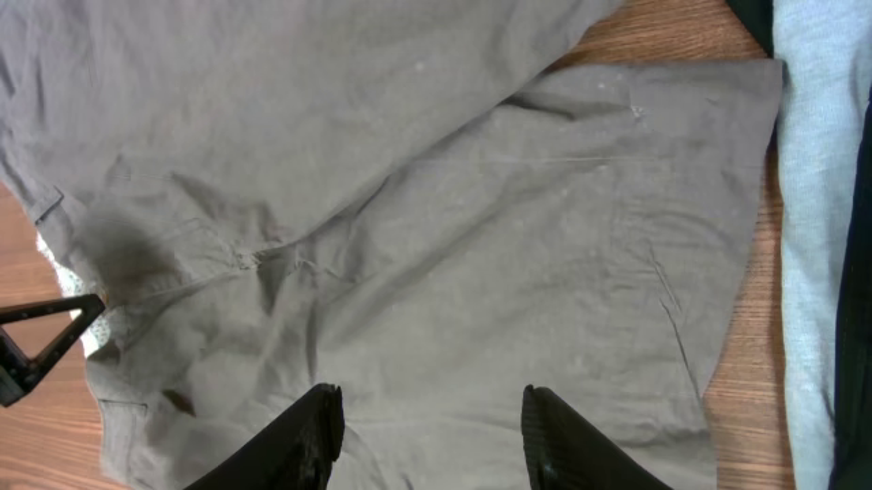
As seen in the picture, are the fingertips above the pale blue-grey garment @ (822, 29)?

No.

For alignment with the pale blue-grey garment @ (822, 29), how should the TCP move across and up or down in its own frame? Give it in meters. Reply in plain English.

Go 0.152 m to the right and 0.076 m up.

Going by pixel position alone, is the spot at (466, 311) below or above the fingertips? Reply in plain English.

The spot at (466, 311) appears above the fingertips in the photo.

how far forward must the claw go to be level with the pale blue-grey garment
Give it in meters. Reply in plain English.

0.121 m forward.

